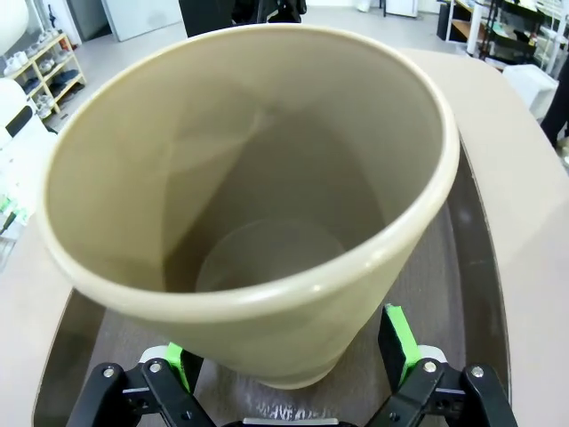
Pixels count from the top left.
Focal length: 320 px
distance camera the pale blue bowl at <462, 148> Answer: Not visible
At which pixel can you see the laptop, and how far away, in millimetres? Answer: Not in view
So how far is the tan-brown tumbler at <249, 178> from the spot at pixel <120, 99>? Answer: 66 millimetres
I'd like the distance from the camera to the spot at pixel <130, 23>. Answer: 3090 millimetres
